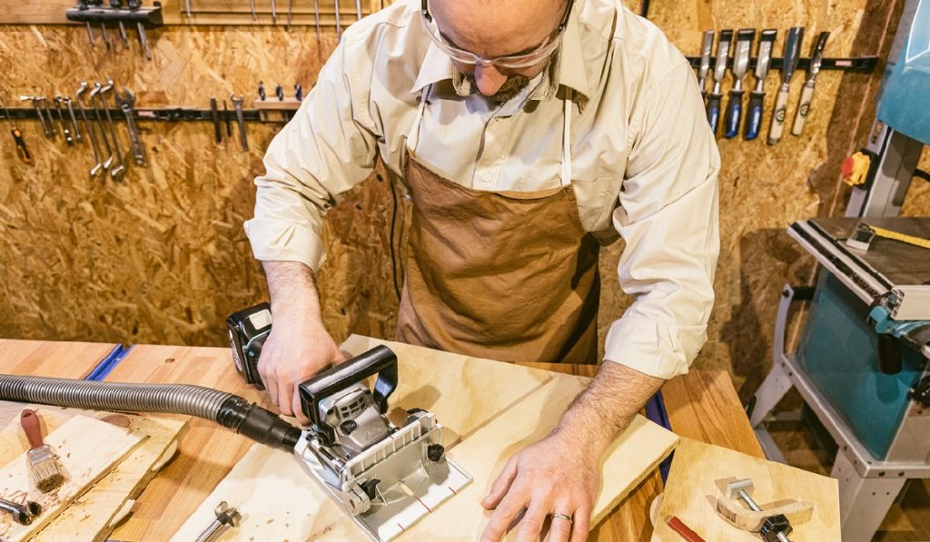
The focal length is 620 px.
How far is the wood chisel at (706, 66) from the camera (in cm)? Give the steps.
Edge pixels: (712, 29), (702, 95)
True size across the line of sight ≈ 26.0 cm
Apparent size = √((712 - 702)² + (95 - 29)²) = 67 px
Distance = focal length · true size / apparent size = 620 · 26.0 / 67 = 240.6 cm
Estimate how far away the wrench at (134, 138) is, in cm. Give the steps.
Edge pixels: (122, 90), (145, 165)
True size across the line of sight ≈ 32.8 cm
Apparent size = √((145 - 122)² + (165 - 90)²) = 78 px
Distance = focal length · true size / apparent size = 620 · 32.8 / 78 = 260.7 cm
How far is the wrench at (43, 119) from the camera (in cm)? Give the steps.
Edge pixels: (23, 95), (53, 137)
True size across the line of sight ≈ 21.7 cm
Apparent size = √((53 - 23)² + (137 - 95)²) = 52 px
Distance = focal length · true size / apparent size = 620 · 21.7 / 52 = 258.7 cm
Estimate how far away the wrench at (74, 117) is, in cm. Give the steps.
Edge pixels: (66, 97), (80, 142)
True size across the line of sight ≈ 20.1 cm
Apparent size = √((80 - 66)² + (142 - 97)²) = 47 px
Distance = focal length · true size / apparent size = 620 · 20.1 / 47 = 265.1 cm
